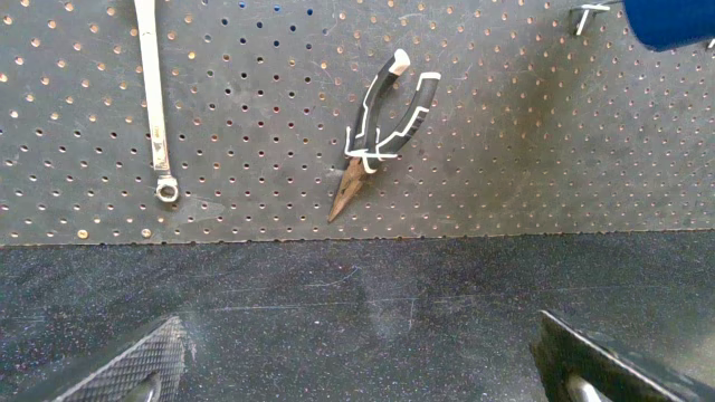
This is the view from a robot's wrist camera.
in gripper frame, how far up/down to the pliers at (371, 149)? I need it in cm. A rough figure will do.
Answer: down 3 cm
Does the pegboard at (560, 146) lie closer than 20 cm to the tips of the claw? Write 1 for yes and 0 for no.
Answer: 0
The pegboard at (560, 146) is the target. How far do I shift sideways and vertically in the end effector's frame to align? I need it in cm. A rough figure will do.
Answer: right 20 cm / down 4 cm
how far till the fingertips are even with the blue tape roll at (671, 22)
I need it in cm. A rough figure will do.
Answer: 20 cm
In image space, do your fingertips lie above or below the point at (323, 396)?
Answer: above
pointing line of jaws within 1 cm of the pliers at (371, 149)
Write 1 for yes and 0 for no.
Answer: 0
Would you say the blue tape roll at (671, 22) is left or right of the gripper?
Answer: right
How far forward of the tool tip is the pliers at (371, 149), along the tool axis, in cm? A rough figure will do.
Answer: 24 cm
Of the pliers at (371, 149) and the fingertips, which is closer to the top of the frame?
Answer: the pliers at (371, 149)
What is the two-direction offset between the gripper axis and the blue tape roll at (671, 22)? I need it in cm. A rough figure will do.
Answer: right 19 cm / up 7 cm
